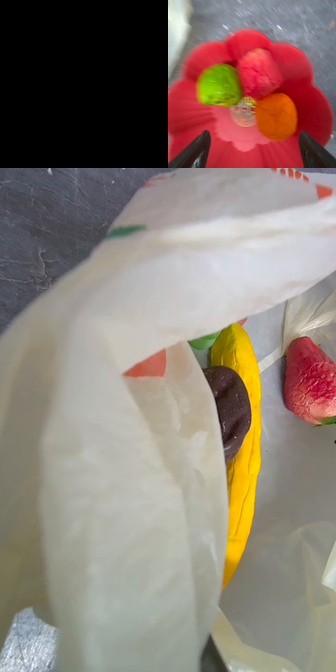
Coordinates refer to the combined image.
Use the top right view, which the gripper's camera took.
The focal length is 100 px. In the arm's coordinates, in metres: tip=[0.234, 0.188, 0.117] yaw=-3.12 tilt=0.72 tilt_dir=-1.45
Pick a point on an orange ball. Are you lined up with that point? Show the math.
Orange ball: at (276, 116)
Going straight down, the gripper lands at: (257, 123)
Offset right in the image: about 0.028 m
Offset up in the image: about 0.009 m
Image right, in the arm's axes = (cos(yaw), sin(yaw)) = (cos(-3.12), sin(-3.12)) = (-1.000, -0.022)
Image up, in the arm's axes = (-sin(yaw), cos(yaw)) = (0.022, -1.000)
Move = offset right * image right + offset up * image up = 0.028 * (-1.000, -0.022) + 0.009 * (0.022, -1.000) = (-0.028, -0.010) m
Goal = tip + move = (0.234, 0.188) + (-0.028, -0.010) = (0.206, 0.178) m
Length of the move = sqrt((-0.028)^2 + (-0.010)^2) = 0.030 m
Lined up (within 0.02 m)? 0.030 >= 0.02, so no
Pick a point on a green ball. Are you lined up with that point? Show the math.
Green ball: at (219, 85)
Going straight down, the gripper lands at: (257, 123)
Offset right in the image: about -0.053 m
Offset up in the image: about 0.051 m
Image right, in the arm's axes = (cos(yaw), sin(yaw)) = (cos(-3.12), sin(-3.12)) = (-1.000, -0.022)
Image up, in the arm's axes = (-sin(yaw), cos(yaw)) = (0.022, -1.000)
Move = offset right * image right + offset up * image up = -0.053 * (-1.000, -0.022) + 0.051 * (0.022, -1.000) = (0.054, -0.050) m
Goal = tip + move = (0.234, 0.188) + (0.054, -0.050) = (0.288, 0.138) m
Length of the move = sqrt(0.054^2 + (-0.050)^2) = 0.074 m
Lined up (within 0.02 m)? 0.074 >= 0.02, so no
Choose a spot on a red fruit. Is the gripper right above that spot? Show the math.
Red fruit: at (259, 73)
Going straight down, the gripper lands at: (257, 123)
Offset right in the image: about 0.004 m
Offset up in the image: about 0.066 m
Image right, in the arm's axes = (cos(yaw), sin(yaw)) = (cos(-3.12), sin(-3.12)) = (-1.000, -0.022)
Image up, in the arm's axes = (-sin(yaw), cos(yaw)) = (0.022, -1.000)
Move = offset right * image right + offset up * image up = 0.004 * (-1.000, -0.022) + 0.066 * (0.022, -1.000) = (-0.003, -0.066) m
Goal = tip + move = (0.234, 0.188) + (-0.003, -0.066) = (0.231, 0.122) m
Length of the move = sqrt((-0.003)^2 + (-0.066)^2) = 0.066 m
Lined up (within 0.02 m)? 0.066 >= 0.02, so no
